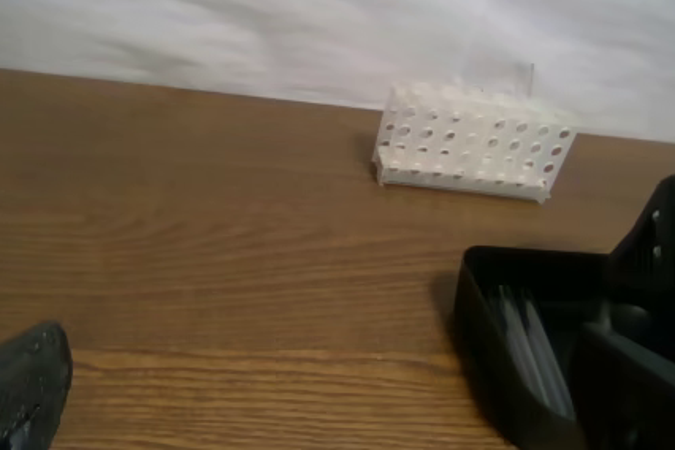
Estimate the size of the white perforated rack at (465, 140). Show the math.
Actual size ≈ 18.7 cm
Edge pixels: (379, 130), (566, 152)
Size in pixels = √((566 − 379)² + (152 − 130)²) = 188 px
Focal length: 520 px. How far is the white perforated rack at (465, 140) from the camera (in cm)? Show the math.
Depth = focal length × actual size / size in pixels = 520 × 18.7 / 188 = 51.7 cm
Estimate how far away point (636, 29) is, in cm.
64.9
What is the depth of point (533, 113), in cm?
49.0
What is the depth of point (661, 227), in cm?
28.1
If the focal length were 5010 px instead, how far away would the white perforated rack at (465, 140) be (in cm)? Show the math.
Depth = focal length × actual size / size in pixels = 5010 × 18.7 / 188 = 498.3 cm
